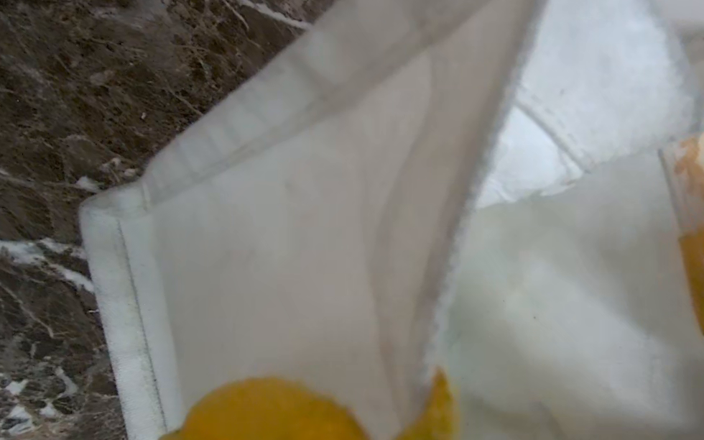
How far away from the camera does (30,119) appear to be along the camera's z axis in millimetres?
280

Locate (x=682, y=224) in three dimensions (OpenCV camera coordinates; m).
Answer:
(0.121, 0.001, 0.157)

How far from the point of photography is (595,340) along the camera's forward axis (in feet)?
0.640

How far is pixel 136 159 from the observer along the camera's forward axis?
291mm

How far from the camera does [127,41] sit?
30.9cm

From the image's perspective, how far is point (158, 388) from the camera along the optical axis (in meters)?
0.249

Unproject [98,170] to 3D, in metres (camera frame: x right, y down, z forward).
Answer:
(-0.124, -0.020, 0.283)

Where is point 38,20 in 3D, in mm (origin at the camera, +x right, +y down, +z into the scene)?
(-151, -90, 296)

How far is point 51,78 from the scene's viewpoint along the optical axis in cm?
29.0

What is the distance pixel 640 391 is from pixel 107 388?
0.251 m

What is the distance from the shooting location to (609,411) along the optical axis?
0.195 m

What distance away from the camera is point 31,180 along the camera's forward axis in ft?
0.894

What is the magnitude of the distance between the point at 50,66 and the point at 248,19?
108 millimetres

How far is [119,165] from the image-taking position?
0.942 feet
